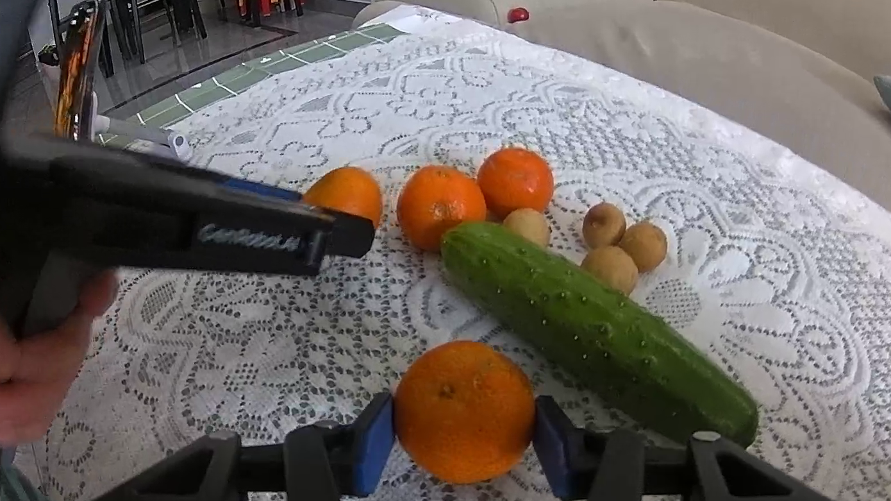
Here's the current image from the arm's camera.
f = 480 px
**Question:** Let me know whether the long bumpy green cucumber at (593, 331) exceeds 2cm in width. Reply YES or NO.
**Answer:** YES

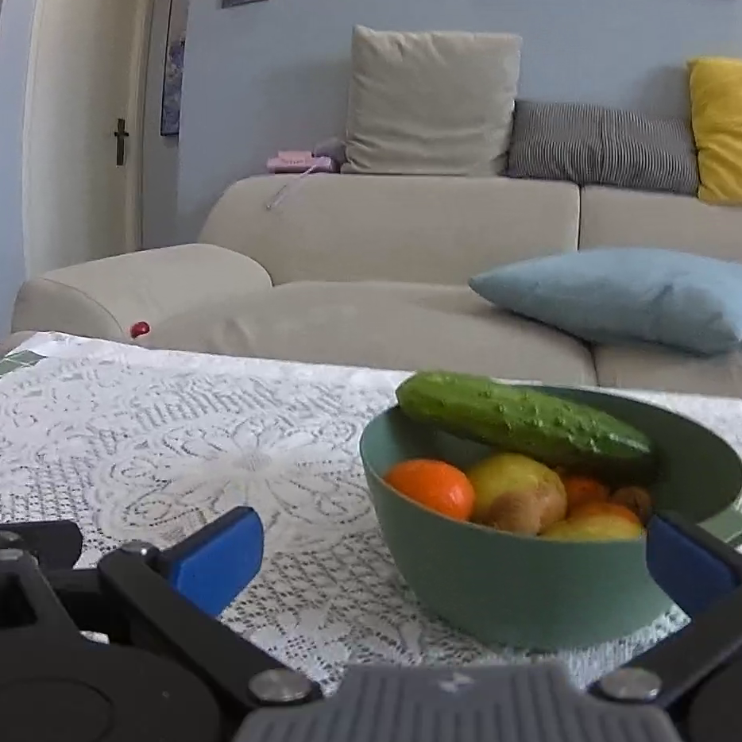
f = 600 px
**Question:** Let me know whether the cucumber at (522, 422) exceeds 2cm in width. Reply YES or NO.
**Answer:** YES

